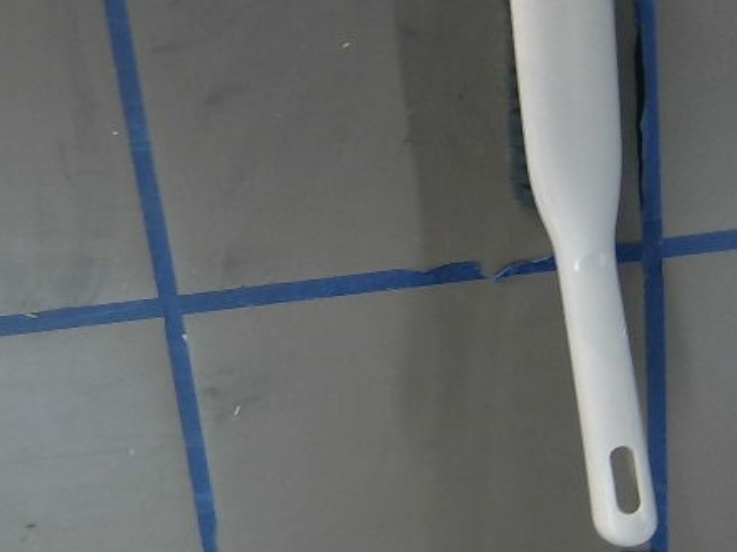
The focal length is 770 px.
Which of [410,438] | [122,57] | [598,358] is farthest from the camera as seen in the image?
[410,438]

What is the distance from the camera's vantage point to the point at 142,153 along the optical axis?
356 millimetres

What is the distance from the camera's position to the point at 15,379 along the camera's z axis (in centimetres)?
37.5

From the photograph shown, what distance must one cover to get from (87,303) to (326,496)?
15.6cm

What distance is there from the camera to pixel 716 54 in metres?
0.361

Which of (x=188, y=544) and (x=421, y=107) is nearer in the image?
(x=421, y=107)

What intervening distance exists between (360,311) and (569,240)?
0.109 metres

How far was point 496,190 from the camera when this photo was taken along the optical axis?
369mm

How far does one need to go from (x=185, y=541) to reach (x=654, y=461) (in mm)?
248

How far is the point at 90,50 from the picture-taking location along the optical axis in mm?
346

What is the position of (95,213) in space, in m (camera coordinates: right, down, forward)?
(-0.129, -0.029, 0.361)

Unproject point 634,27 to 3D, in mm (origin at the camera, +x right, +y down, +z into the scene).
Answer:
(120, -112, 357)

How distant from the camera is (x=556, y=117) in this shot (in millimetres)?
309

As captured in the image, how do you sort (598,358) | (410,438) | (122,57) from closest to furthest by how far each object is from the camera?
(598,358), (122,57), (410,438)

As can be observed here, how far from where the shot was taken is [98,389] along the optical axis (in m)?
0.379

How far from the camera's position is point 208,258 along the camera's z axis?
1.208ft

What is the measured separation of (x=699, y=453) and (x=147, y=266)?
29.5cm

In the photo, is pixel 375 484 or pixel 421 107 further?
pixel 375 484

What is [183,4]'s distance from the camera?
0.344m

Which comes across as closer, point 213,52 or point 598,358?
point 598,358

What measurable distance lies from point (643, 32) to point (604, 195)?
0.304 ft

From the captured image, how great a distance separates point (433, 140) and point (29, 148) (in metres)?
0.187

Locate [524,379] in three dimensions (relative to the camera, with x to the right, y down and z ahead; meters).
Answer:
(0.078, 0.052, 0.390)
